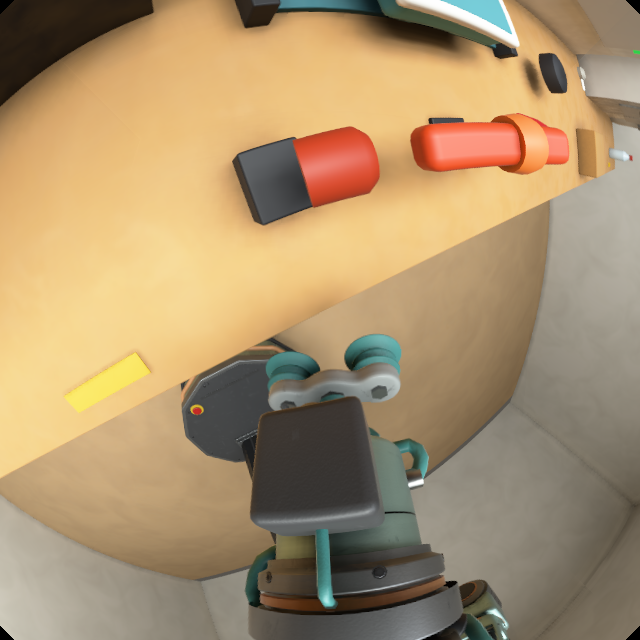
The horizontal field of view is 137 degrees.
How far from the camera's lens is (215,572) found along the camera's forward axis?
2.20 meters

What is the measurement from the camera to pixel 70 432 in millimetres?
170

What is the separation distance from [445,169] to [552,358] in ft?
12.30

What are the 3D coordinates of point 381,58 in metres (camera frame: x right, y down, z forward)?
(0.054, -0.232, 0.150)

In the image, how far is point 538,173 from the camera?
304mm

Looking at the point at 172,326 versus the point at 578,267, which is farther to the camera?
the point at 578,267

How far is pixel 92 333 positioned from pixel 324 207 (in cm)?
21.2

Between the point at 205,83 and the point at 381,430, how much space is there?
2.08 meters

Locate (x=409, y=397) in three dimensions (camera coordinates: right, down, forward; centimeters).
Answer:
(65.4, 56.7, 182.0)

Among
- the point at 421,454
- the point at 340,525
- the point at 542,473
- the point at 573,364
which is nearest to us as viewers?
the point at 340,525

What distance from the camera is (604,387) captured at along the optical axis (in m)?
1.72

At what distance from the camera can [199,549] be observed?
5.754ft

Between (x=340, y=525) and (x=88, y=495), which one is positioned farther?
(x=88, y=495)

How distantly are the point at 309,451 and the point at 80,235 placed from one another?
19.9 centimetres

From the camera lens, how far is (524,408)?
3.17m

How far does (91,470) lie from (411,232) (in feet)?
6.15

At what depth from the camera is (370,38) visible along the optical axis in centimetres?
13.7

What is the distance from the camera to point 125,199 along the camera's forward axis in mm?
133

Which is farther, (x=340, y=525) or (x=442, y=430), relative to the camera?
(x=442, y=430)

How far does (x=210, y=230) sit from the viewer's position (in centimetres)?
17.0

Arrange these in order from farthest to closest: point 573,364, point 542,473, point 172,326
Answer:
1. point 542,473
2. point 573,364
3. point 172,326

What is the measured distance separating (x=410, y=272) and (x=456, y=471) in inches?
126.72

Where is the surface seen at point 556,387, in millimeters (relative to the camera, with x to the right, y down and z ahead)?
(3140, 896, 2476)
